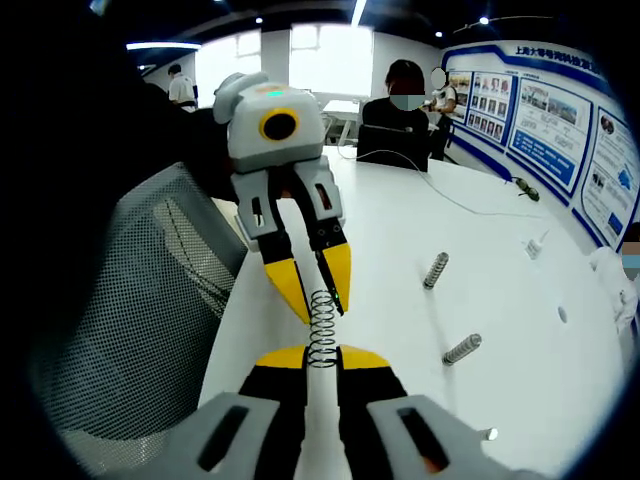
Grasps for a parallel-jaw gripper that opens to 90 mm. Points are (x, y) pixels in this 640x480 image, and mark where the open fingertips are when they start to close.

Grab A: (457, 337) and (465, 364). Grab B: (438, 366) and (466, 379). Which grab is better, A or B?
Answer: A

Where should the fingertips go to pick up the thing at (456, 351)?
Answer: [[457, 337], [463, 365]]

